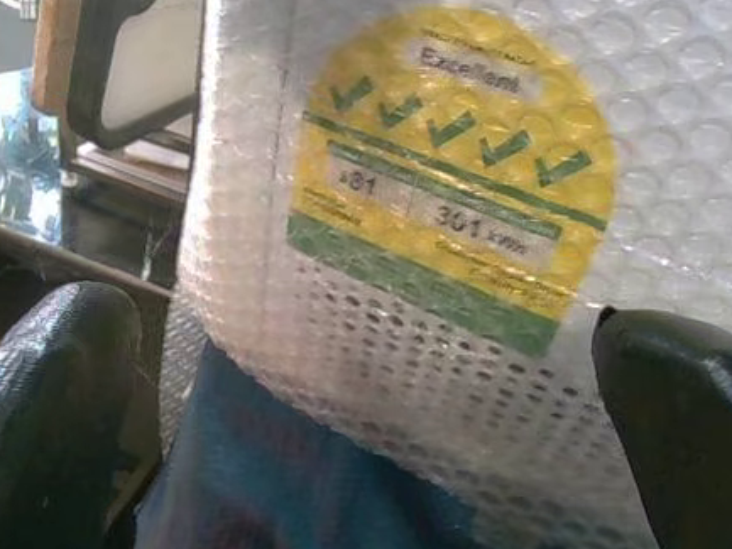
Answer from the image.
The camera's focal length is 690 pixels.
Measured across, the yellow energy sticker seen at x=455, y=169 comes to 8.1 cm.
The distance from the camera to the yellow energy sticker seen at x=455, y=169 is 17.3 cm.
